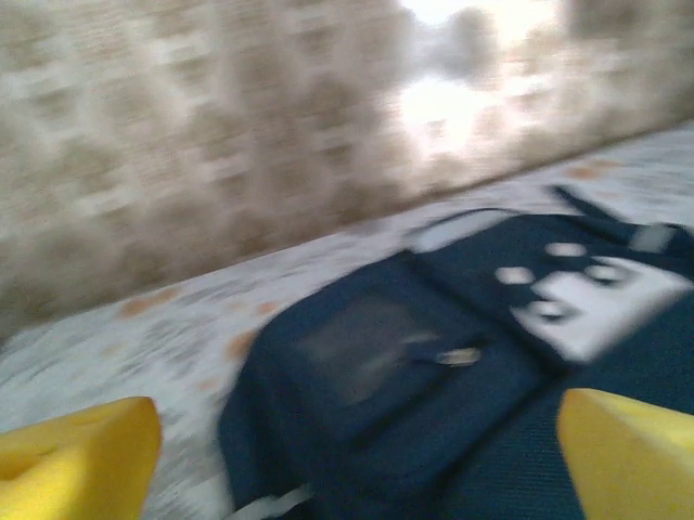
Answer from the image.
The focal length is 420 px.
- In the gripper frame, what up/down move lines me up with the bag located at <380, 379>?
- down 111 mm
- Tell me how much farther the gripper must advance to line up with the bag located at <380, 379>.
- around 136 mm
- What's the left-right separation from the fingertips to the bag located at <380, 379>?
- right 16 mm
